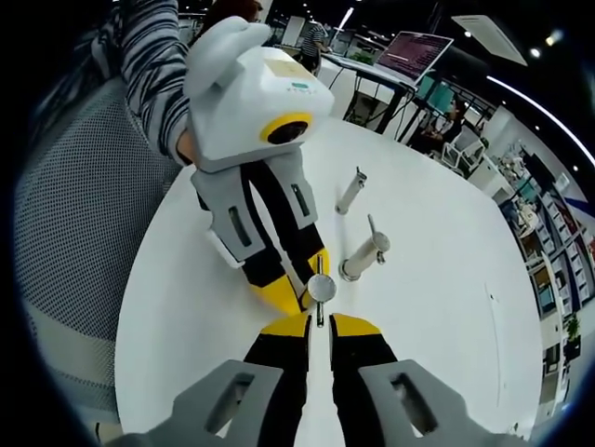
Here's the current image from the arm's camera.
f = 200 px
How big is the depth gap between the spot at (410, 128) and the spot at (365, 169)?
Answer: How much farther the spot at (410, 128) is than the spot at (365, 169) from the camera: 132.4 centimetres.
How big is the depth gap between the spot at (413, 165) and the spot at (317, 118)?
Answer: How much farther the spot at (413, 165) is than the spot at (317, 118) from the camera: 35.6 centimetres.
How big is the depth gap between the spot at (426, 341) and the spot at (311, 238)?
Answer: How much farther the spot at (426, 341) is than the spot at (311, 238) from the camera: 2.9 centimetres.
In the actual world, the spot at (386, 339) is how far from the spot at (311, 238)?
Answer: The distance from the spot at (386, 339) to the spot at (311, 238) is 13.7 centimetres.
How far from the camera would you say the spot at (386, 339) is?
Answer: The estimated depth of the spot at (386, 339) from the camera is 17.3 centimetres.
